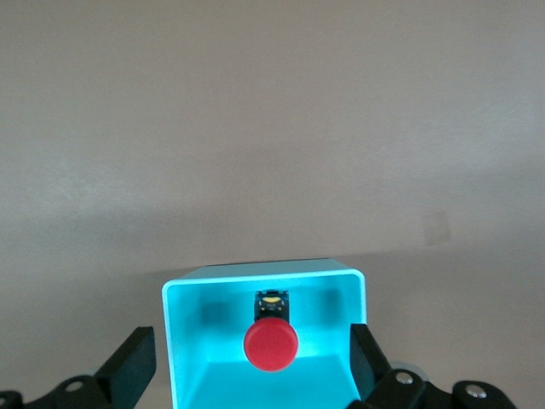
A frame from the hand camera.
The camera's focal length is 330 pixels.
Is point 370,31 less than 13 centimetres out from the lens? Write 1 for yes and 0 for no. 0
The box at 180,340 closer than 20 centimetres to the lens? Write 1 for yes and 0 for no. 0
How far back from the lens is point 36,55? roughly 28.8 centimetres
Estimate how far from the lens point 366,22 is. roughly 28.6 centimetres
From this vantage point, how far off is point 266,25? roughly 28.6 centimetres
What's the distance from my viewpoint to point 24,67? roughly 28.9 centimetres
